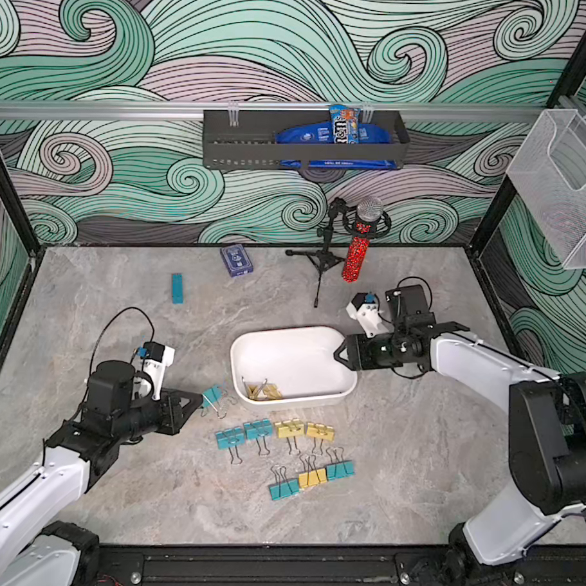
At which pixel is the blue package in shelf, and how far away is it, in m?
(321, 132), 0.938 m
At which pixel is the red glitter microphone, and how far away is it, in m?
(371, 208), 0.922 m
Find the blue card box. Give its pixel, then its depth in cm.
(238, 262), 118.0 cm
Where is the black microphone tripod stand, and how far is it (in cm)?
(337, 217), 102.5 cm
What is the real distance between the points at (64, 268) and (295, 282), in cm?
58.4
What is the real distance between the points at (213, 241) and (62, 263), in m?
0.395
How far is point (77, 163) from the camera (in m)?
1.093
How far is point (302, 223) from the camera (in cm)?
123.7
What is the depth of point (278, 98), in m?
0.973
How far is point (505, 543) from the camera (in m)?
0.584
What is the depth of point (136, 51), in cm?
90.3
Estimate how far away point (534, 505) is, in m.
0.490
